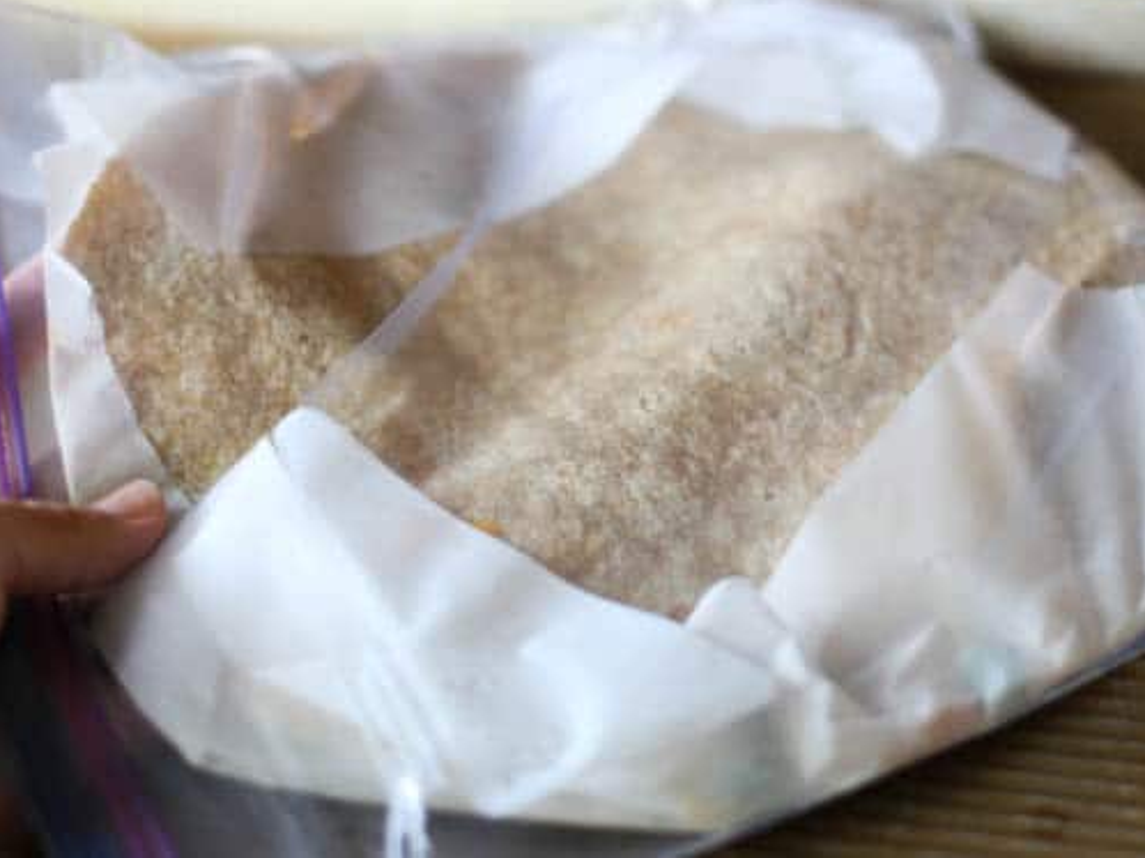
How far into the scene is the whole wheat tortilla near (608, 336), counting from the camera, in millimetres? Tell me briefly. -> Along the camera's viewing axis, the whole wheat tortilla near (608, 336) is 466mm out.
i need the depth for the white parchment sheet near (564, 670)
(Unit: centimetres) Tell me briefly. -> Measured from the camera, the white parchment sheet near (564, 670) is 40.8cm away.
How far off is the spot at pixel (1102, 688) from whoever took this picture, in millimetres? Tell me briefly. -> The z-distance from the camera to the spot at pixel (1102, 688) is 431mm.
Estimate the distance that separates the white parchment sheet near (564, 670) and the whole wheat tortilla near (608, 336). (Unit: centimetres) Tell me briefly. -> The white parchment sheet near (564, 670) and the whole wheat tortilla near (608, 336) are 8.2cm apart.
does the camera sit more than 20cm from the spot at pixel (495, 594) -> Yes.
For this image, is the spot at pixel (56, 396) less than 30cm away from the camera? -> No.
